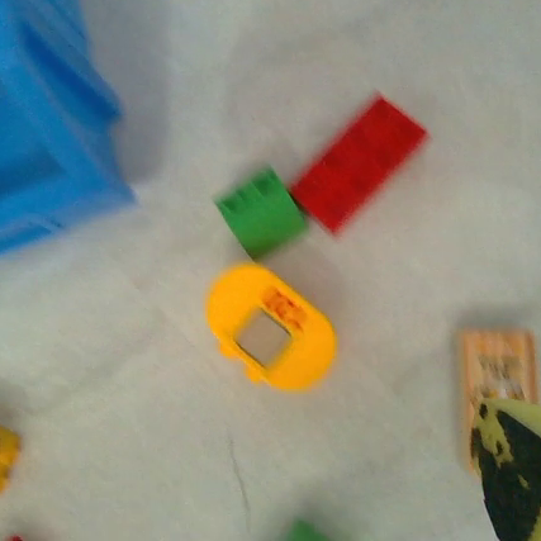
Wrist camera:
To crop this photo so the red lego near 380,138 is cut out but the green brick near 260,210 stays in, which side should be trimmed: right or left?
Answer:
Right.
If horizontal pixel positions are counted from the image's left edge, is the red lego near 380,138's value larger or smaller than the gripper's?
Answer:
Larger.
